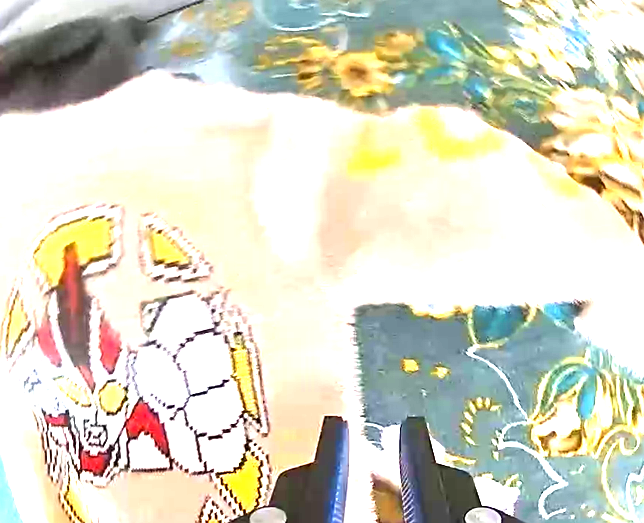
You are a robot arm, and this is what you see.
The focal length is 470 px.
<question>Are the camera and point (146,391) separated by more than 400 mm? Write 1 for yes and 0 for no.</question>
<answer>0</answer>
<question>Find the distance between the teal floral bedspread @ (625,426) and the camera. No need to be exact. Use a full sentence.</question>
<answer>The teal floral bedspread @ (625,426) sits 250 mm from the camera.</answer>
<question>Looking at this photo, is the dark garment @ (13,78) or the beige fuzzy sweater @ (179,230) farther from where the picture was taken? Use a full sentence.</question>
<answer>For the dark garment @ (13,78) versus the beige fuzzy sweater @ (179,230), the deeper object is the dark garment.</answer>
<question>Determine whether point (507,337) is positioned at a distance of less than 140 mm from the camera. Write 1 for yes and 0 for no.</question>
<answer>0</answer>
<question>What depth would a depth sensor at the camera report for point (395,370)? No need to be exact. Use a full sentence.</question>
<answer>Looking through the camera, point (395,370) is about 280 mm away.</answer>
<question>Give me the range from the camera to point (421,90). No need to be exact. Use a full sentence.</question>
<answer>Relative to the camera, point (421,90) sits at a depth of 314 mm.</answer>
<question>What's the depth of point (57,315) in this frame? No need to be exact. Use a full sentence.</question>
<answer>Judging by eye, point (57,315) is 263 mm from the camera.</answer>
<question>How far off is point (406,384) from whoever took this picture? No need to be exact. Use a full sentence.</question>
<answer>The photo places point (406,384) at a depth of 277 mm.</answer>
